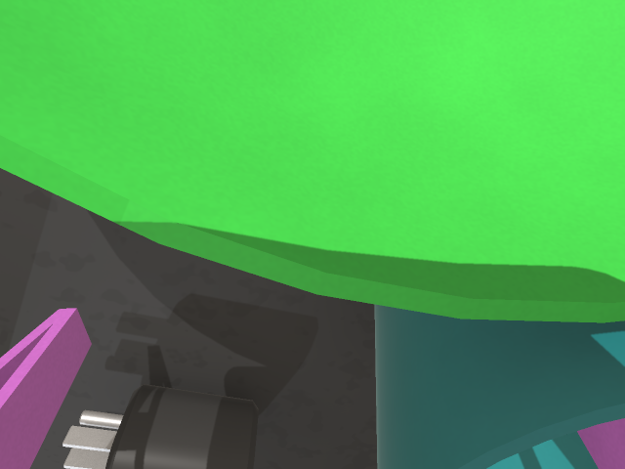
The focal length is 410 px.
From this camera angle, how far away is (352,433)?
6.99 inches

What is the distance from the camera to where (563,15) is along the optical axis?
0.076m

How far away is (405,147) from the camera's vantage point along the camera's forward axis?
0.209 feet

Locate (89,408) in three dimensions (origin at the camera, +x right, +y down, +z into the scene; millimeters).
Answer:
(-88, 69, 163)

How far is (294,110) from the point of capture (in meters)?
0.061

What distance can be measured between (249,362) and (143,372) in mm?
40

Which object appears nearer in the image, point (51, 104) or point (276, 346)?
point (51, 104)

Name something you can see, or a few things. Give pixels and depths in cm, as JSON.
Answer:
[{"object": "cup", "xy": [492, 390], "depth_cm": 5.7}, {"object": "charger", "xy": [167, 433], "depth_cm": 13.6}]

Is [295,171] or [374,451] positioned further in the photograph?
[374,451]

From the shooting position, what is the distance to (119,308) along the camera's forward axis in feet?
0.449

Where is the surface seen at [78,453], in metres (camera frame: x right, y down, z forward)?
(-0.080, 0.075, 0.142)

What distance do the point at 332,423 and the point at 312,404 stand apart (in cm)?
1.6

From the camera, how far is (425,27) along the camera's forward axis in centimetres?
7.5

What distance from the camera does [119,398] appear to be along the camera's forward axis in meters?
0.160

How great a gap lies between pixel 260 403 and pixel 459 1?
0.149m

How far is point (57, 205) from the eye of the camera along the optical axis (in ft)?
0.382

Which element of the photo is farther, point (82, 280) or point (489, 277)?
point (82, 280)

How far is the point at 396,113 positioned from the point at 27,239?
11.4cm
